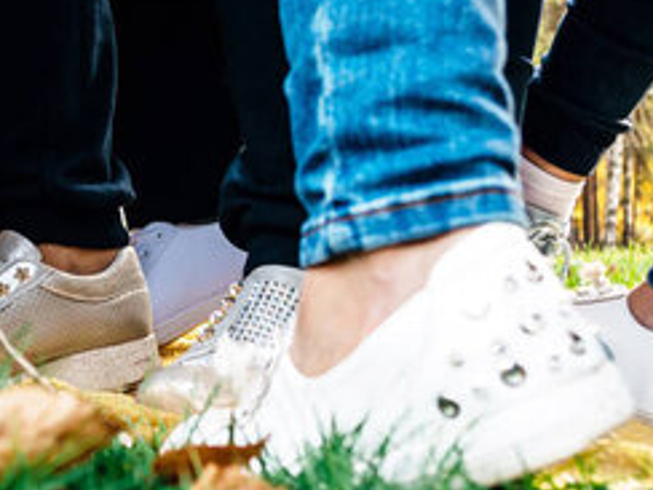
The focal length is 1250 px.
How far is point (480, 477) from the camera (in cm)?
60.0
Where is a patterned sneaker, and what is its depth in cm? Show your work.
Location: (450, 381)
Endpoints: (167, 445), (600, 344)
Apparent span = sqrt((600 - 167)^2 + (445 - 344)^2) = 445 px
True span: about 22.0 cm
Distance from the camera = focal length * true span / apparent span = 1250 * 22.0 / 445 = 61.8 cm
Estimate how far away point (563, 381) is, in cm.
60.1
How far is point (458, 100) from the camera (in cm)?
65.2
